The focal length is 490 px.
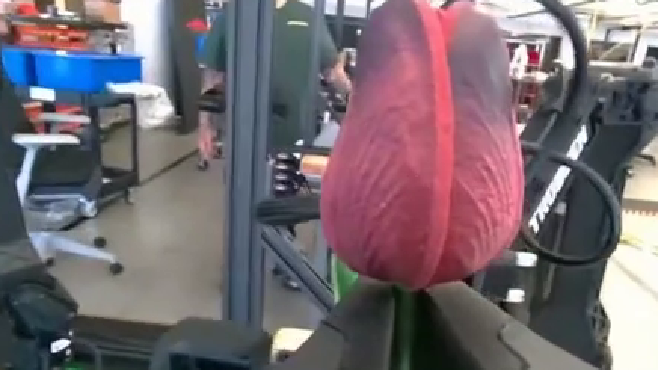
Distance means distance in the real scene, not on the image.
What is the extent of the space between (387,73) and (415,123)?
0.038 ft

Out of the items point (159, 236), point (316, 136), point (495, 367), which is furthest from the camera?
point (159, 236)

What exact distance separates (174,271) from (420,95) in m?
2.691

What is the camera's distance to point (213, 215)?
3.413m

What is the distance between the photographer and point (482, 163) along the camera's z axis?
0.086 m

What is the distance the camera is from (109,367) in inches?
24.00

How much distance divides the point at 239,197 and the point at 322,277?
0.120m

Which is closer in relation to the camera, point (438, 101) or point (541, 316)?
point (438, 101)

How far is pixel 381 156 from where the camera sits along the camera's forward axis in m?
0.087

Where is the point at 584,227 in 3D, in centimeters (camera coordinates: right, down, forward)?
(23.5, 3.9, 44.1)

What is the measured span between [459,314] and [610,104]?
0.378 m

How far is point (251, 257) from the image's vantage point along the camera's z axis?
1.666ft

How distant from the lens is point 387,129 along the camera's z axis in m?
0.087

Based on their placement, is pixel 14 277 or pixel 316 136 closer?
pixel 14 277

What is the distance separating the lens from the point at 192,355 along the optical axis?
6.68 inches

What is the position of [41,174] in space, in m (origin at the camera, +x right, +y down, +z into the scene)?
(-1.241, -0.045, 2.152)

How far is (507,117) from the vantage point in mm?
89

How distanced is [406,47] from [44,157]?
2.428m

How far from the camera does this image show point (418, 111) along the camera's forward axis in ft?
0.279

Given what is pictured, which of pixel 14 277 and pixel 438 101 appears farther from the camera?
pixel 14 277

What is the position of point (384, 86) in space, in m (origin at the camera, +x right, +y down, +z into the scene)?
(0.010, -0.018, 0.089)

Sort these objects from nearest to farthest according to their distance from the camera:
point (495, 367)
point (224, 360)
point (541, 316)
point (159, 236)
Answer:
point (495, 367)
point (224, 360)
point (541, 316)
point (159, 236)

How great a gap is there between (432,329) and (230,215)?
43.2cm
